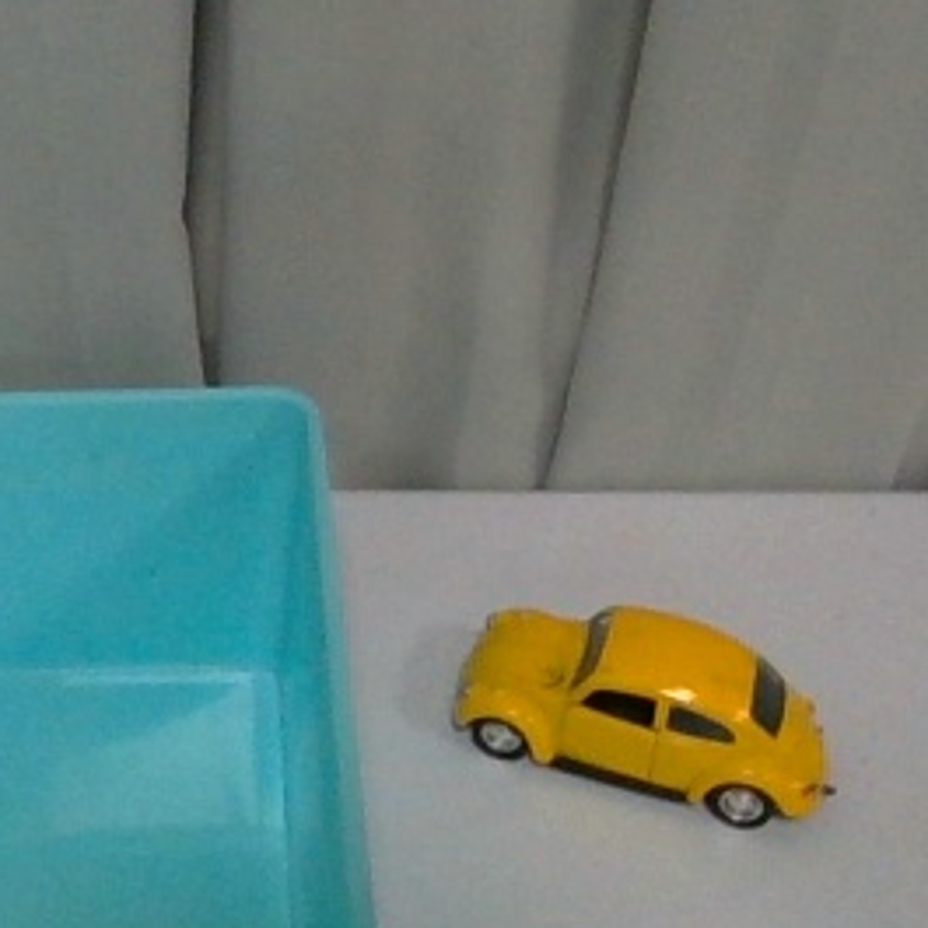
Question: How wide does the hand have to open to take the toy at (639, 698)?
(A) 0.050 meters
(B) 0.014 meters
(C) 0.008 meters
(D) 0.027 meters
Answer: A

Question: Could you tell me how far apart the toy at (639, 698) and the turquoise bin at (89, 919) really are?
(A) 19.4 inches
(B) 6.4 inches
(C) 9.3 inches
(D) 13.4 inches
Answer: B

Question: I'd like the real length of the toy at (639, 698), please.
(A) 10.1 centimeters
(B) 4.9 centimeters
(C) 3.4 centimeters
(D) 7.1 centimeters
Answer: A

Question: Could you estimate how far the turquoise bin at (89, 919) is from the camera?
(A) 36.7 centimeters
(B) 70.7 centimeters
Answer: A

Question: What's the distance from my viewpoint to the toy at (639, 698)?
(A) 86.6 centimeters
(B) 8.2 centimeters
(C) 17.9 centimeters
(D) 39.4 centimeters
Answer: D

